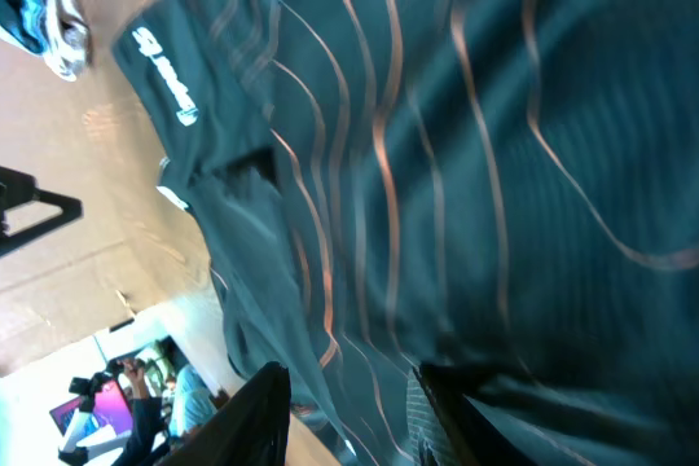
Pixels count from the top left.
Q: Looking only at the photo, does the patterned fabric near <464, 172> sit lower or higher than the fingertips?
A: In the photo, the patterned fabric near <464, 172> appears higher than the fingertips.
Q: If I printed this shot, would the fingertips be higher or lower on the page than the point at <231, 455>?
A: The fingertips are higher in the shot.
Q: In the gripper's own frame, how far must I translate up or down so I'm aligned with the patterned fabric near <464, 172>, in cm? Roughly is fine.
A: It's 5 cm up.
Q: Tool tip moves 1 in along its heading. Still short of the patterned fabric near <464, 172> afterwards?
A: No
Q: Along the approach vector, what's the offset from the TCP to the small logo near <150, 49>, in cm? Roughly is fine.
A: 17 cm forward.
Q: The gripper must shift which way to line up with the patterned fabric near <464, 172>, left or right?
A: Hmm, right.
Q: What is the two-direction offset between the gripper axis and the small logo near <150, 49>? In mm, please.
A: Move the gripper 105 mm to the left and 67 mm up.
